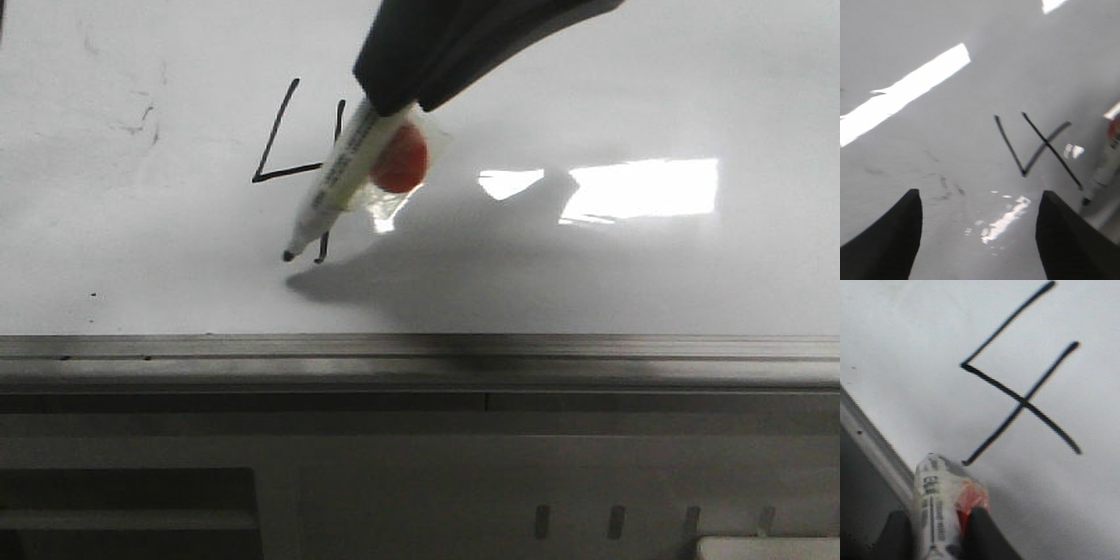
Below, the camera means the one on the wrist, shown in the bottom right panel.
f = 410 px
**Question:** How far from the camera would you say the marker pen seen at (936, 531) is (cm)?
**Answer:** 10.3cm

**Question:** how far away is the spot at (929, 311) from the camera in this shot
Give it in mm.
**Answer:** 209mm

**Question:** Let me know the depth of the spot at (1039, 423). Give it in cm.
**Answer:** 18.6cm

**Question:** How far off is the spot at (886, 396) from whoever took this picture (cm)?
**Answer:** 23.6cm

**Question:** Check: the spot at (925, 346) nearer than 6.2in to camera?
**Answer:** no

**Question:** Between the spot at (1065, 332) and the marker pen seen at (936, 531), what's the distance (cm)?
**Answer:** 10.6cm

